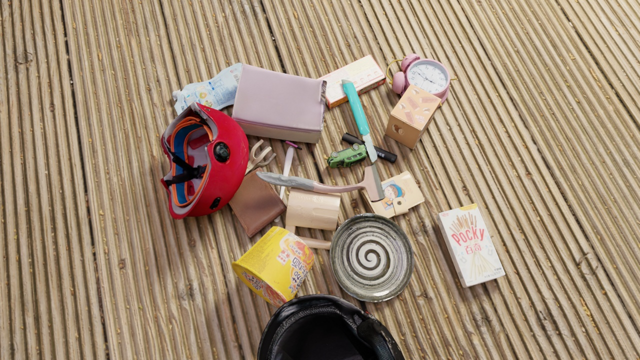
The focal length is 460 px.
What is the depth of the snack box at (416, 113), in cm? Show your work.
Endpoints: (426, 91), (397, 141)
Real span ≈ 12.9 cm
Apparent span = √((426 − 397)² + (141 − 91)²) = 58 px
Depth = focal length × real span ÷ apparent span = 460 × 12.9 ÷ 58 = 102.3 cm
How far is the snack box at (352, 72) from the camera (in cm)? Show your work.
Endpoints: (326, 100), (384, 73)
Real span ≈ 15.5 cm
Apparent span = √((384 − 326)² + (100 − 73)²) = 64 px
Depth = focal length × real span ÷ apparent span = 460 × 15.5 ÷ 64 = 111.4 cm
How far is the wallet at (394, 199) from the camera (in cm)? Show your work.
Endpoints: (368, 206), (417, 184)
Real span ≈ 11.6 cm
Apparent span = √((417 − 368)² + (206 − 184)²) = 54 px
Depth = focal length × real span ÷ apparent span = 460 × 11.6 ÷ 54 = 98.8 cm
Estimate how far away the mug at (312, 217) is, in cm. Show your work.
Endpoints: (316, 192), (309, 247)
Real span ≈ 11.3 cm
Apparent span = √((316 − 309)² + (247 − 192)²) = 55 px
Depth = focal length × real span ÷ apparent span = 460 × 11.3 ÷ 55 = 94.5 cm
